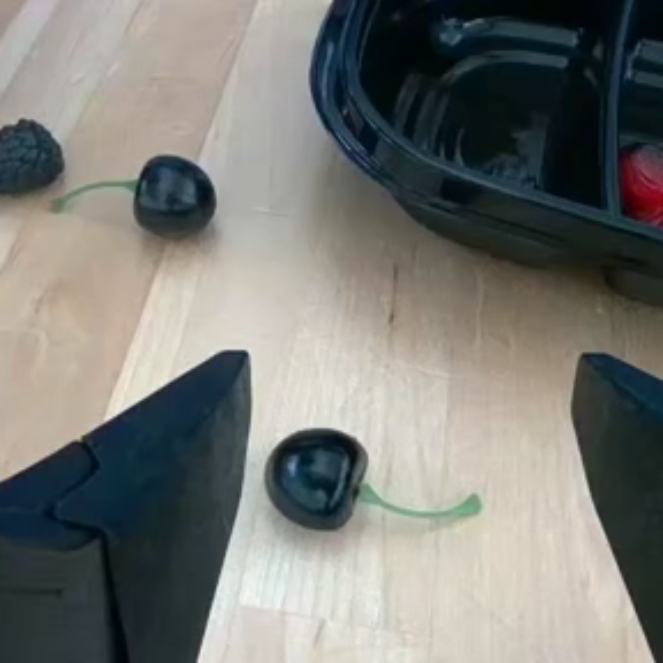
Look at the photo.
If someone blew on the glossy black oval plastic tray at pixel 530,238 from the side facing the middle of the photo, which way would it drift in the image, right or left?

right

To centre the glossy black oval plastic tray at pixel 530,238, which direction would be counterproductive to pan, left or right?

left

